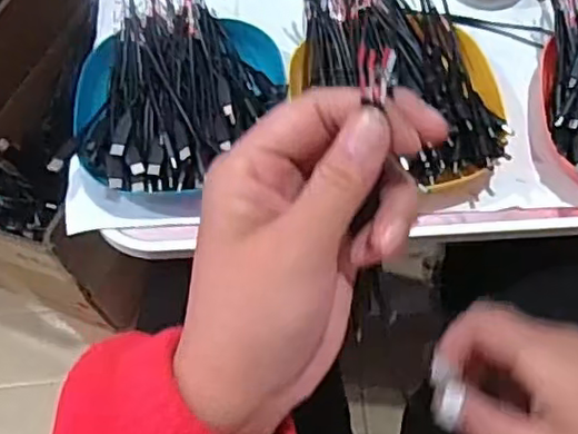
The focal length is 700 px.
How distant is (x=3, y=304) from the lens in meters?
0.99

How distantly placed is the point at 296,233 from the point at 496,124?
0.809 feet

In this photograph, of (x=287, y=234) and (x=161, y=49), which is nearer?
(x=287, y=234)

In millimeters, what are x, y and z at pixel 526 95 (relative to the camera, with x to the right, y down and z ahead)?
(169, -87, 489)

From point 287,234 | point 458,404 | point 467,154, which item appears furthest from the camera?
point 467,154

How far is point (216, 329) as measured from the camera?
0.25 metres

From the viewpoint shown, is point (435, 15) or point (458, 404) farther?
point (435, 15)

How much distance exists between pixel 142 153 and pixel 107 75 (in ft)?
0.25

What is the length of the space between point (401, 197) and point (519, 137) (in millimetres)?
245

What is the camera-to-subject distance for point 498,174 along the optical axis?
465 millimetres

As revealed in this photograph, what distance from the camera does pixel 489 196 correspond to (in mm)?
456

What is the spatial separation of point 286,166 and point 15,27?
739 mm

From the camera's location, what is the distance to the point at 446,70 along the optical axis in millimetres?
461

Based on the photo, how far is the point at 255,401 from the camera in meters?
0.25

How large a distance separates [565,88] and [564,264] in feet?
0.43

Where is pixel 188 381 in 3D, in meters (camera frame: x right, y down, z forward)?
(-0.035, 0.057, 0.254)

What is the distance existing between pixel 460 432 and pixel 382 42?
24.7cm

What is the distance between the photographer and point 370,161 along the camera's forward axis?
0.25 meters

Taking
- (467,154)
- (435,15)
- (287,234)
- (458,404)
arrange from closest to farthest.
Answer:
(287,234), (458,404), (467,154), (435,15)

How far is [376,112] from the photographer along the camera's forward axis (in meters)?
0.25

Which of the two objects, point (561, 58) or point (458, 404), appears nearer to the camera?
point (458, 404)

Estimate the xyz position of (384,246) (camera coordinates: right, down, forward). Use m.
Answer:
(0.035, 0.011, 0.261)

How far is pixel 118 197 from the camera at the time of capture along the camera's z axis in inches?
18.15
